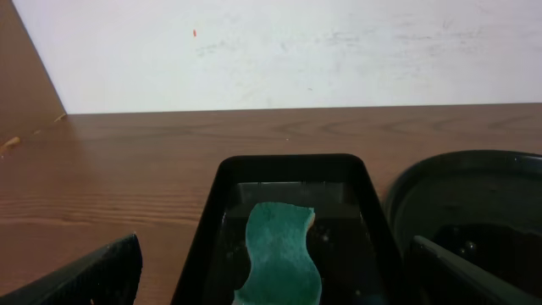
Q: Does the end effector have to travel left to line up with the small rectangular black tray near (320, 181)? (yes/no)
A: No.
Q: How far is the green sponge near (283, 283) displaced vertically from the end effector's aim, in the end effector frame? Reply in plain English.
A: From the hand camera's perspective, the green sponge near (283, 283) is offset from the gripper centerline by 4.9 inches down.
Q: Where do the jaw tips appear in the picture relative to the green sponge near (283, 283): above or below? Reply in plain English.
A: In the picture, the jaw tips are above the green sponge near (283, 283).
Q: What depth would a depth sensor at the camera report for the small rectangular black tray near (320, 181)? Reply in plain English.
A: Seen from the camera, the small rectangular black tray near (320, 181) lies at a depth of 14.9 inches.
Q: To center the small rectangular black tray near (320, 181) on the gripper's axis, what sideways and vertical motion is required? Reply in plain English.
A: To line the gripper up with the small rectangular black tray near (320, 181) in its own frame, it should move 2.6 inches to the right and 5.1 inches down.
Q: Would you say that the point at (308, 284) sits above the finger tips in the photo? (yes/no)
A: No.
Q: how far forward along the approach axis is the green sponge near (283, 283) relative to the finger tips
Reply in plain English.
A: The forward distance from the fingertips along the approach axis to the green sponge near (283, 283) is 3.4 inches.
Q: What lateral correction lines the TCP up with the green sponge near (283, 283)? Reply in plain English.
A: The left-right offset of the green sponge near (283, 283) with respect to the end effector is 0.4 inches to the right.
